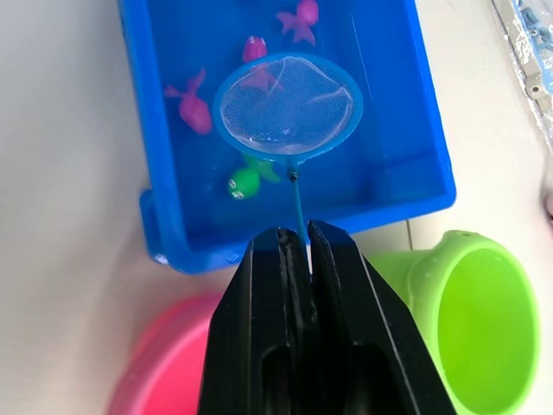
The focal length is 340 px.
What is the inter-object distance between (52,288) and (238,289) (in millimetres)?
161

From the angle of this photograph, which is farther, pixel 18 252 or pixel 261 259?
pixel 18 252

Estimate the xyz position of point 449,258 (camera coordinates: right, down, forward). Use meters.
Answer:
(0.100, 0.031, 0.196)

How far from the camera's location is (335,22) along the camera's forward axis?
277mm

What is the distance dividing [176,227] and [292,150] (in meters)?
0.07

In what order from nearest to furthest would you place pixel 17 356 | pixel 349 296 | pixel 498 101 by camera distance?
pixel 349 296 → pixel 17 356 → pixel 498 101

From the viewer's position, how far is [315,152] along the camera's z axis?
0.17m

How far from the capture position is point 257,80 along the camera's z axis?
7.10 inches

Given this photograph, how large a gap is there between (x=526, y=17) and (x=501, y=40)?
4.9cm

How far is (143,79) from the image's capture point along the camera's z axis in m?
0.16

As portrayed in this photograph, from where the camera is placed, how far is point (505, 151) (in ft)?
1.31

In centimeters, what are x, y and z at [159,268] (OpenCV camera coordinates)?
(-7.0, 3.8, 20.3)

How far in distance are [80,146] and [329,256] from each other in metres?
0.18

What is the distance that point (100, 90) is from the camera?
7.96 inches

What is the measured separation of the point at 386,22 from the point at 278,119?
141mm

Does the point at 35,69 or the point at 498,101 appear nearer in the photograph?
the point at 35,69

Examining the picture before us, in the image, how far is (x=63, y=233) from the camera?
7.27 inches

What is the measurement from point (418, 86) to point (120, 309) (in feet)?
0.78

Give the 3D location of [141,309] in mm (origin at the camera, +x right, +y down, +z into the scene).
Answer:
(-78, 60, 195)

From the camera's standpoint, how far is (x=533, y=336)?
213mm

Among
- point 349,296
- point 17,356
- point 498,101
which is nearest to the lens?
point 349,296

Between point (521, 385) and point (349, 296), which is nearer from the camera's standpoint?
point (349, 296)

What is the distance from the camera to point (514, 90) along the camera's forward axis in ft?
1.39
